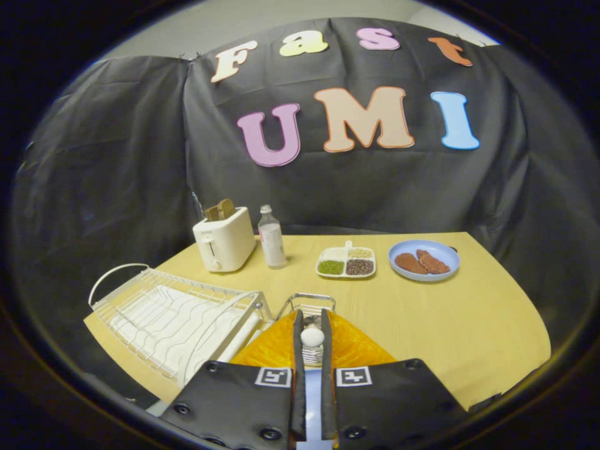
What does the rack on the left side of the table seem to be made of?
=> Metal wire with a white coating
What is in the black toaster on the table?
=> The toaster is white, and it holds bread slices.
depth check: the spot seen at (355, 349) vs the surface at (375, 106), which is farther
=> surface at (375, 106)
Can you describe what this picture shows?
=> A gripper is held over a light wooden table with a white rack, a toaster, a bottle, a divided dish and a blue plate of food, in front of a black cloth with colorful letters spelling "Fast UMI".
